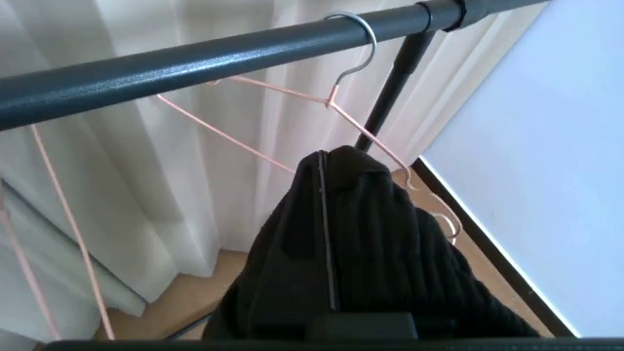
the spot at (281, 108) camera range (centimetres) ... 81.2
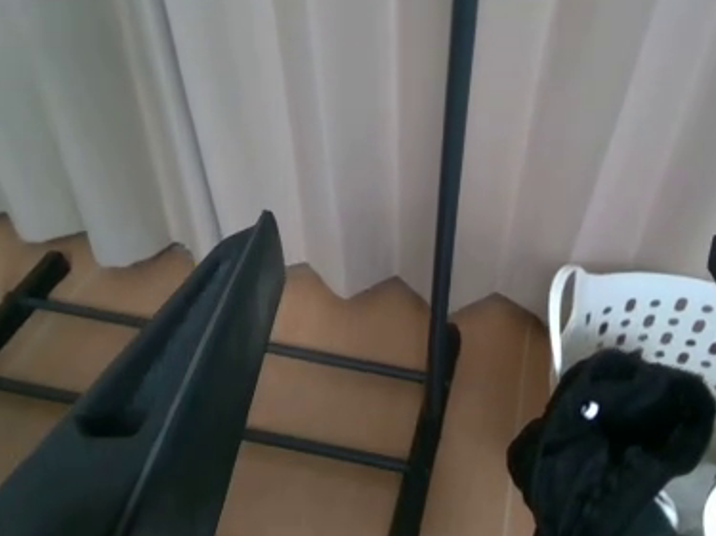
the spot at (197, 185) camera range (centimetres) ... 106.7
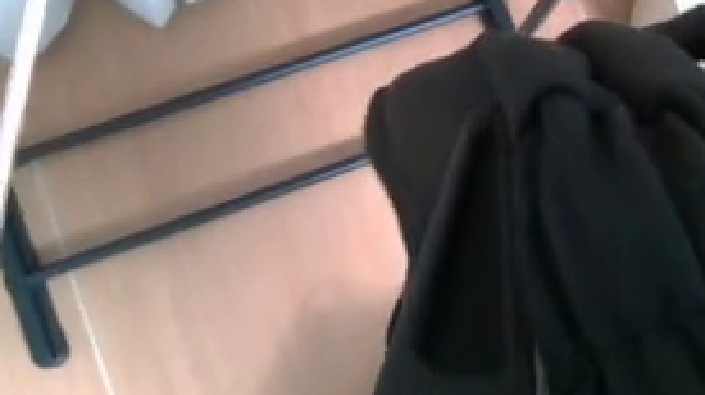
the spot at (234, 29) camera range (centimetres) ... 129.5
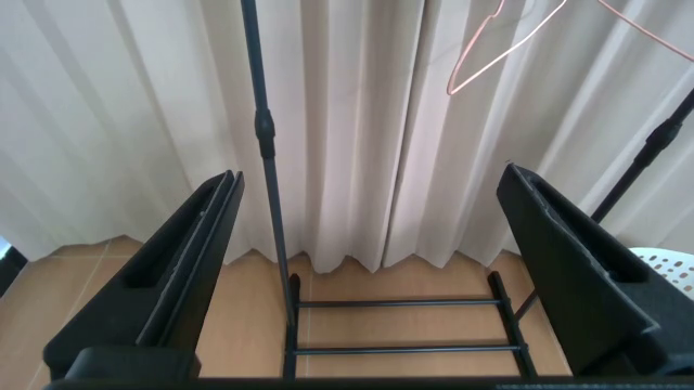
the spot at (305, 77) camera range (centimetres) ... 83.5
